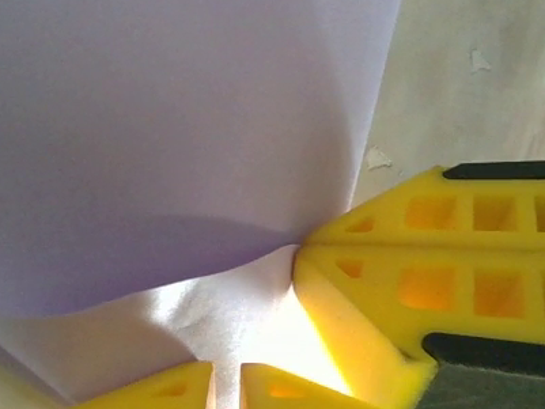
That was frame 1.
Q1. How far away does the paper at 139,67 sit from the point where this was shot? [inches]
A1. Close to 3.0 inches.

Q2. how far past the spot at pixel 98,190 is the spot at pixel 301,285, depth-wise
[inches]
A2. My estimate is 1.6 inches.

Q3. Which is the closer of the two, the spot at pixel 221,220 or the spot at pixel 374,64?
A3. Closer: the spot at pixel 221,220

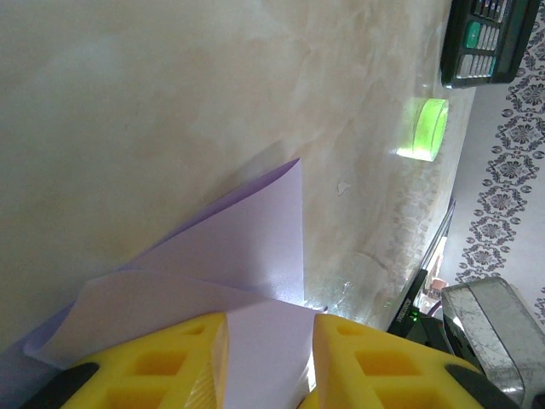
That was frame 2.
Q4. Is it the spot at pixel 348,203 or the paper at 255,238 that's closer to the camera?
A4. The paper at 255,238 is nearer the lens.

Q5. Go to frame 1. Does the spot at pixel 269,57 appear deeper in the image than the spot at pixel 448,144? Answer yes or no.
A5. no

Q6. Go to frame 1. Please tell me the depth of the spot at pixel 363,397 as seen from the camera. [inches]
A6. That's 4.2 inches.

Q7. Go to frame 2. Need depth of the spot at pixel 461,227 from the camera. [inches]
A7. About 24.9 inches from the camera.

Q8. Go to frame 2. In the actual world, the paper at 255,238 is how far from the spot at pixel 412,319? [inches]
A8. I get 14.2 inches.

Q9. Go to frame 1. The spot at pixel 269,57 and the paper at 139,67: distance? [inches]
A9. roughly 1.1 inches

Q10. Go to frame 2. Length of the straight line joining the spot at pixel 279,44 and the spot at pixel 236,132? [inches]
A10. Somewhere around 1.1 inches.

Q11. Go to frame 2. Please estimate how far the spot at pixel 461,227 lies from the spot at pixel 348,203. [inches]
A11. About 22.5 inches, straight-line.

